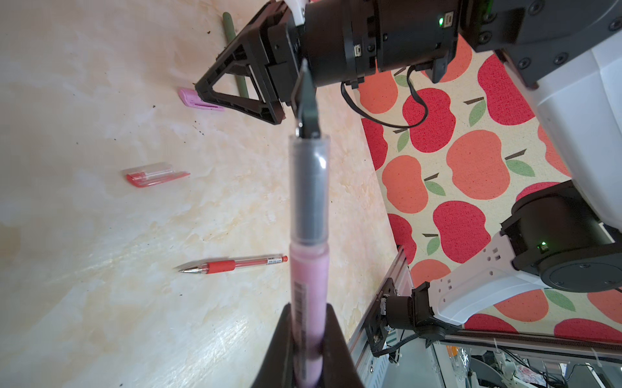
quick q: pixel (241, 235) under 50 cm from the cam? yes
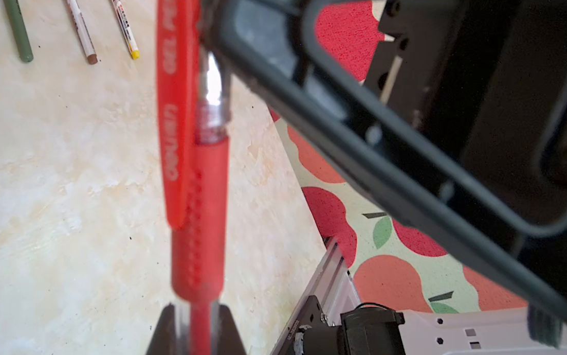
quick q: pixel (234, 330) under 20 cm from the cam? yes
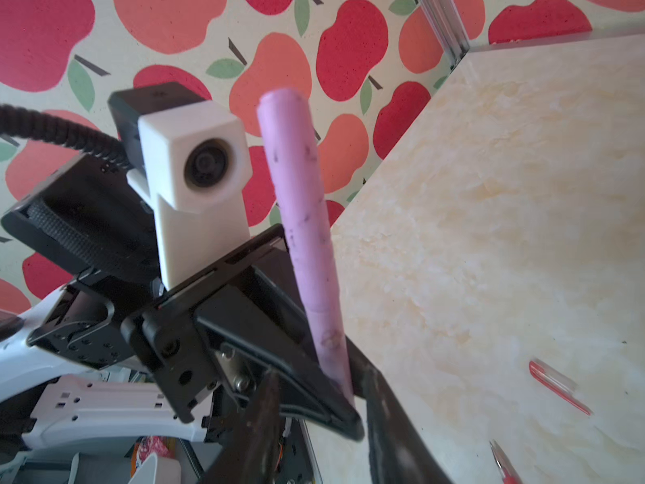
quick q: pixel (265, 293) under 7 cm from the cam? no
